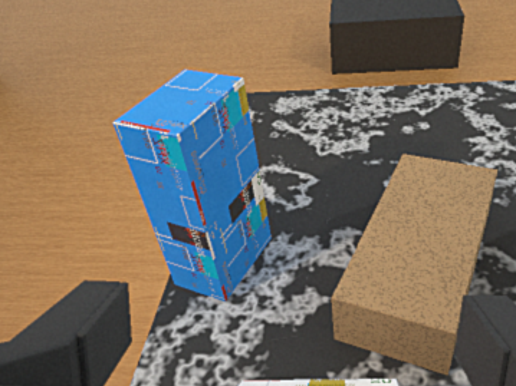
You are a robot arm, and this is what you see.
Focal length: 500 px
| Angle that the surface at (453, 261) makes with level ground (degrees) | 0 |
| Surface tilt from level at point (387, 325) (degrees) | 90 |
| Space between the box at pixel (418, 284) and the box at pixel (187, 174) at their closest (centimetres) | 10.5 |
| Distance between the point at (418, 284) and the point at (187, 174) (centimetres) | 19.3 |
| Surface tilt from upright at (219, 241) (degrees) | 0 |
